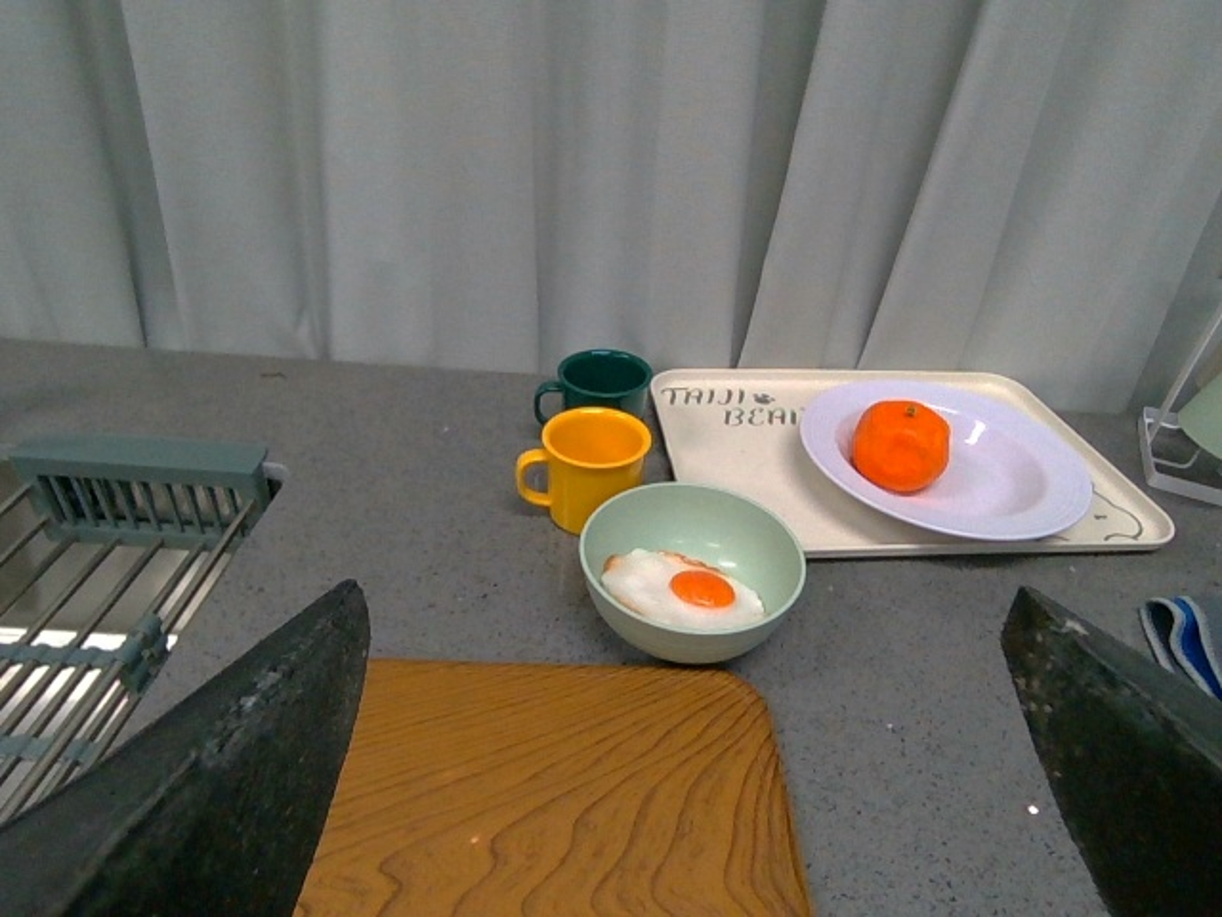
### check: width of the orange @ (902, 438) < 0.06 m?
no

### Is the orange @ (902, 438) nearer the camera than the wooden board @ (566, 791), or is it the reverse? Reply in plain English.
From the camera's viewpoint, the closer of the orange @ (902, 438) and the wooden board @ (566, 791) is the wooden board.

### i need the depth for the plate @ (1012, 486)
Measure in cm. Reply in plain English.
The distance between the lens and the plate @ (1012, 486) is 63.3 cm.

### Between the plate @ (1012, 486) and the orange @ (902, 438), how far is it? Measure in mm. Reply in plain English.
The 3D distance between the orange @ (902, 438) and the plate @ (1012, 486) comes to 128 mm.

